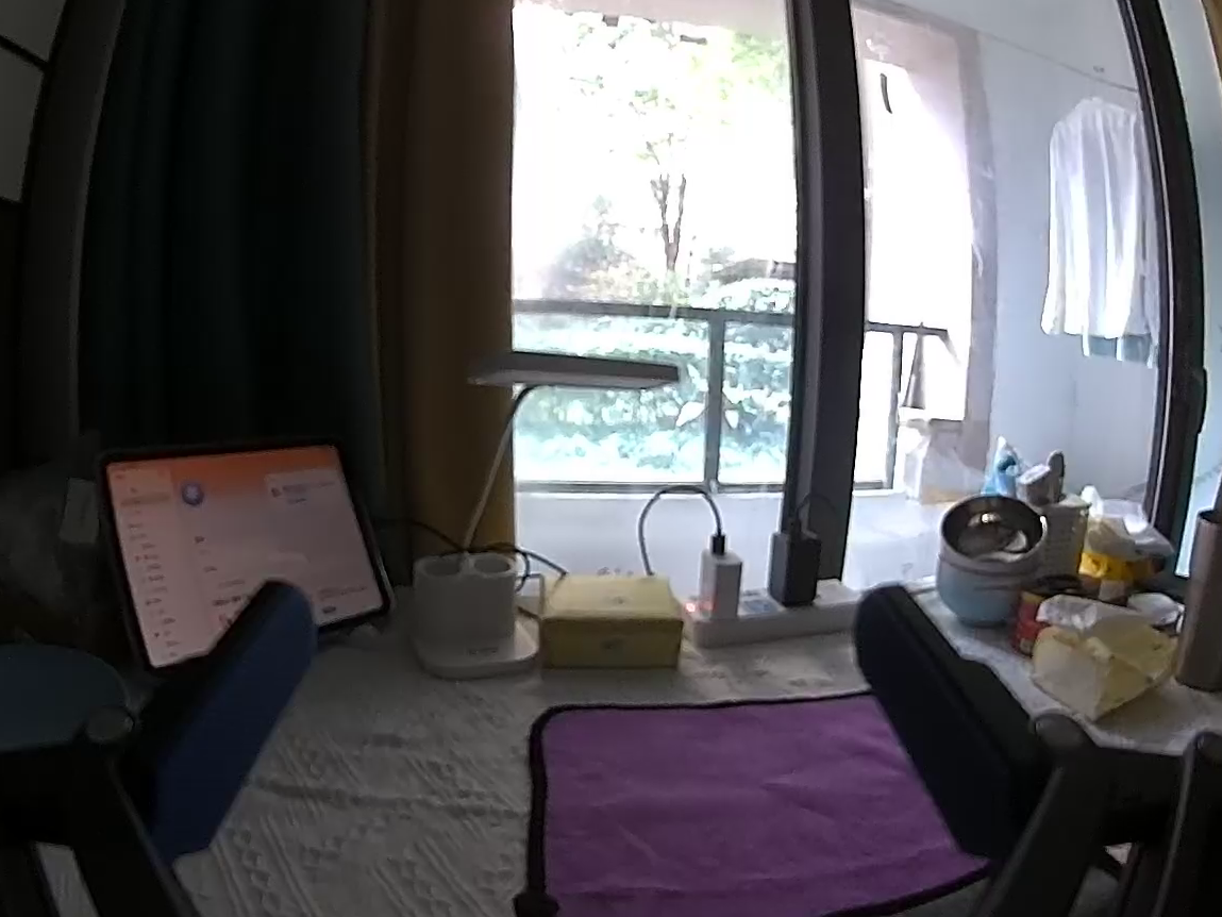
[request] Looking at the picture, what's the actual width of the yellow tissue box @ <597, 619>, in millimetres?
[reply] 118 millimetres
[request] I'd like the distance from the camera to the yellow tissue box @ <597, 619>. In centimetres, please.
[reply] 51.9 centimetres
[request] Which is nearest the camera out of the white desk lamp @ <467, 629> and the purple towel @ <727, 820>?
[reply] the purple towel
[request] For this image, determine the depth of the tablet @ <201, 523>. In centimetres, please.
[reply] 45.6 centimetres
